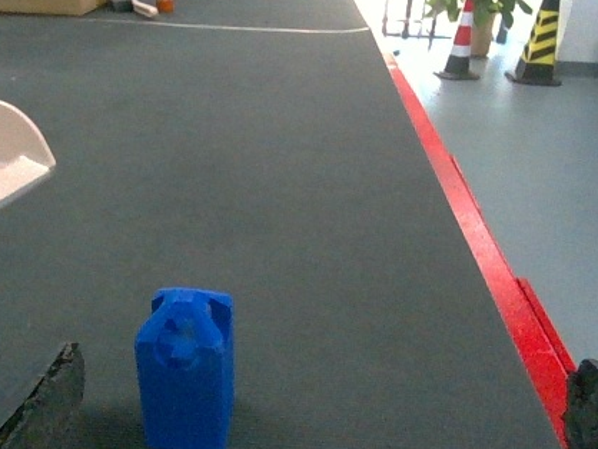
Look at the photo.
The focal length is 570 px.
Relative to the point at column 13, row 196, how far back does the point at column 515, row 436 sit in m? It's 0.075 m deeper.
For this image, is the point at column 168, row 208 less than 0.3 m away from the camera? Nope.
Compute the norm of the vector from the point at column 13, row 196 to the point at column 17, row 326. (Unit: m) Approximately 0.172 m.
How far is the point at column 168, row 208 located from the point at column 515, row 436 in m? I'd say 0.379 m.
